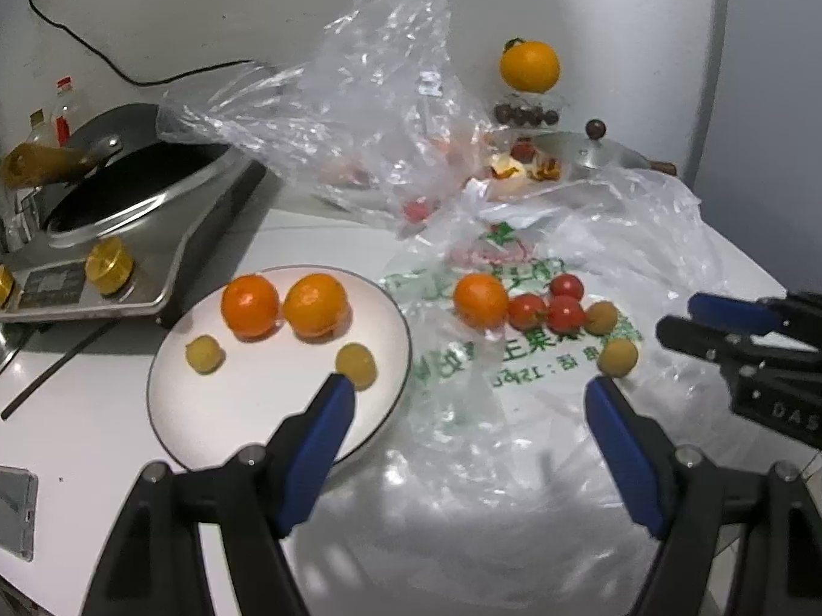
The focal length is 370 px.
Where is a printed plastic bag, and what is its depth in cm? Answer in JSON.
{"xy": [372, 124], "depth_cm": 33.4}
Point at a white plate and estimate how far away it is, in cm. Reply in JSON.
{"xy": [204, 417], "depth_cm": 17.5}
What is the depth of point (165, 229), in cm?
21.7
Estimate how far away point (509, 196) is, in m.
0.305
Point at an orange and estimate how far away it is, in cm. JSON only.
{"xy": [248, 302], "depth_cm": 21.6}
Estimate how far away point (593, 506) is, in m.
0.161
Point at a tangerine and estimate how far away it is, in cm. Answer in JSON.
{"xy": [480, 299], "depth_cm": 24.9}
